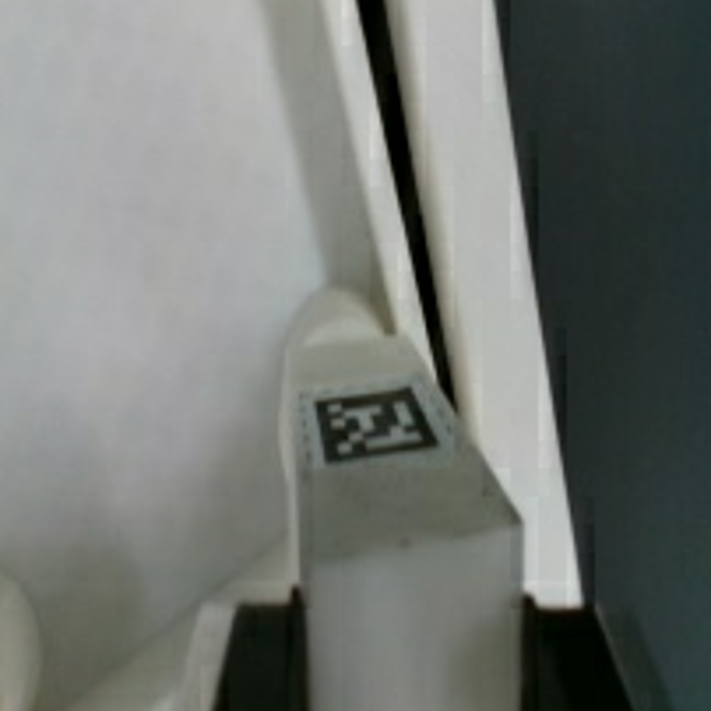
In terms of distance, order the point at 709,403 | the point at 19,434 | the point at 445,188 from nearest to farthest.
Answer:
1. the point at 445,188
2. the point at 19,434
3. the point at 709,403

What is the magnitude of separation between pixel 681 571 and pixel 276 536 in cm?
14.1

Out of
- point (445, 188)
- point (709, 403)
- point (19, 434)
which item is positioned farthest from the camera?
point (709, 403)

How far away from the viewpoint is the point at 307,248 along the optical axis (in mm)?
164

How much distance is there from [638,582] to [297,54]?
0.497 ft

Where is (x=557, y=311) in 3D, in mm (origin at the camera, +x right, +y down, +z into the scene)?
(65, -8, 176)

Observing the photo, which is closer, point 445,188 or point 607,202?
point 445,188

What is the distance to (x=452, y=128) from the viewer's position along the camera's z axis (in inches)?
5.42

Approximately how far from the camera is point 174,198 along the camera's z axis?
158mm

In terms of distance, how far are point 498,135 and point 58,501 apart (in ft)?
0.450

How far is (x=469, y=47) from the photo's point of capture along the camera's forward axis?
135 millimetres

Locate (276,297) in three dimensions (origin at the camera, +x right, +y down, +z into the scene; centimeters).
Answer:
(-2.3, -1.0, 16.5)

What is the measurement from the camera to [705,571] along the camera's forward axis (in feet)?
0.636

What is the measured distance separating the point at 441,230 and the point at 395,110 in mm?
28

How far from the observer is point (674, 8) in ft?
0.547

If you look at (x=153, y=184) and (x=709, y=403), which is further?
(x=709, y=403)

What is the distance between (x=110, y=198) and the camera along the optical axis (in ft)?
0.515

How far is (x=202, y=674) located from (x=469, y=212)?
0.094 metres

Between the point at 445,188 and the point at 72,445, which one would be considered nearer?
the point at 445,188

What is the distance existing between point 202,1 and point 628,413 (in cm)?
15.0

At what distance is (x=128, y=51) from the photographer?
0.499 feet

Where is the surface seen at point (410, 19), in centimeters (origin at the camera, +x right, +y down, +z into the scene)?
(1.3, -4.6, 13.3)

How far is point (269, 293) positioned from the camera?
6.48 inches
